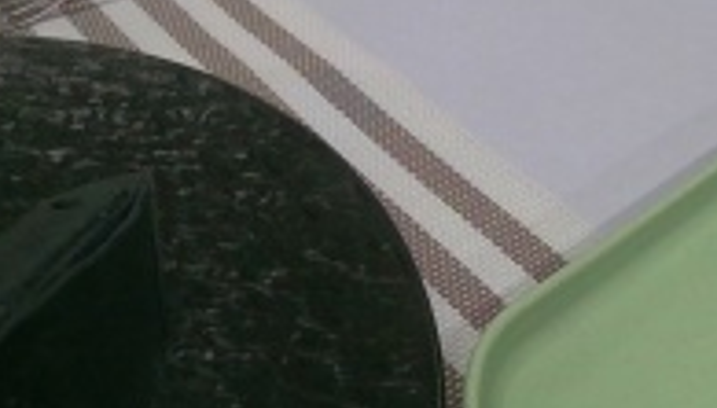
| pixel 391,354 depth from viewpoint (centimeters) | 16 |
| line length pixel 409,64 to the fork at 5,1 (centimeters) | 14 |
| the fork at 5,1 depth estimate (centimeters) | 27 |
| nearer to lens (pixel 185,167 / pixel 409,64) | pixel 185,167 |
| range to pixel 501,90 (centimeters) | 26 |
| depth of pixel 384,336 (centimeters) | 16 |
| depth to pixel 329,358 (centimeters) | 16 |
